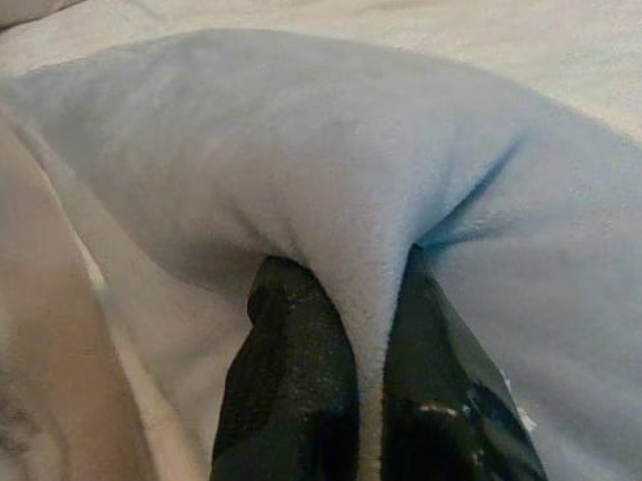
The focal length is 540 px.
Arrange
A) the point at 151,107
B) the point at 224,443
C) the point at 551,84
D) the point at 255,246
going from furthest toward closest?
the point at 551,84 → the point at 151,107 → the point at 255,246 → the point at 224,443

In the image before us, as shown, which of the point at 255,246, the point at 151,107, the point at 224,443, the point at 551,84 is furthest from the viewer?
the point at 551,84

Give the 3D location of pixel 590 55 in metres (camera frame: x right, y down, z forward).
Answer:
(0.244, -0.168, 0.489)

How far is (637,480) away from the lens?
0.257ft

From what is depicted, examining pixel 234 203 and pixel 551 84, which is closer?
pixel 234 203

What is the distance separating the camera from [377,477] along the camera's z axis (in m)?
0.066

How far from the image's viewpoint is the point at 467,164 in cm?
9.7

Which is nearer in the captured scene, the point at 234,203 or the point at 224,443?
the point at 224,443

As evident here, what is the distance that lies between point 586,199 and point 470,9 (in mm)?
570

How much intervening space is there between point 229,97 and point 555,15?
529 millimetres

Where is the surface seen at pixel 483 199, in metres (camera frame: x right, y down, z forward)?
(0.031, -0.008, 0.103)

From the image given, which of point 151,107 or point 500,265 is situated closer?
point 500,265

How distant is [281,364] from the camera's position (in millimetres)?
65

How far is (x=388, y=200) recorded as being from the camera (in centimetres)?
7.5

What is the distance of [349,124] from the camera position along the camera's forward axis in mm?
90

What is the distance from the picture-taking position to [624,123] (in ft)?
1.364

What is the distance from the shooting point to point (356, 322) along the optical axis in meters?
0.068

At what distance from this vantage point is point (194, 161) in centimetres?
11.5

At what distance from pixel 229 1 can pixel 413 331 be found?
82.6 cm

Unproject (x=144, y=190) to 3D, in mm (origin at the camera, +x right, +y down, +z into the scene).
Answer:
(-46, -13, 138)

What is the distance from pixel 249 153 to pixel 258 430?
0.053 m

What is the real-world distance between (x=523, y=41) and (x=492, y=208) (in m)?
0.499
